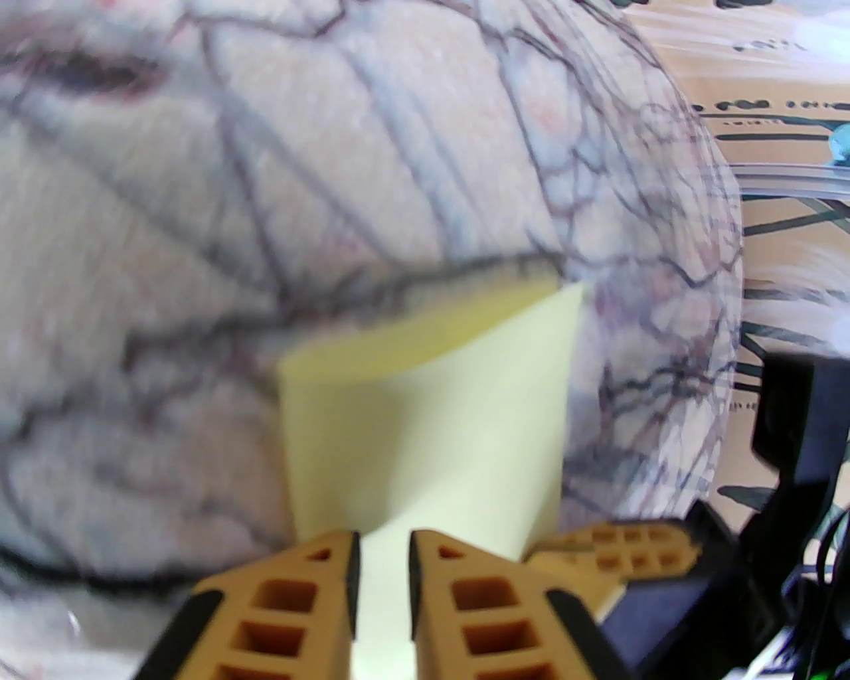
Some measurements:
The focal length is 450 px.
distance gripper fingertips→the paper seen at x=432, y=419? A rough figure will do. About 0.03 m
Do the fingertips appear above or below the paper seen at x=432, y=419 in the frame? Below
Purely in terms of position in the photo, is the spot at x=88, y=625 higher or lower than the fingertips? Lower
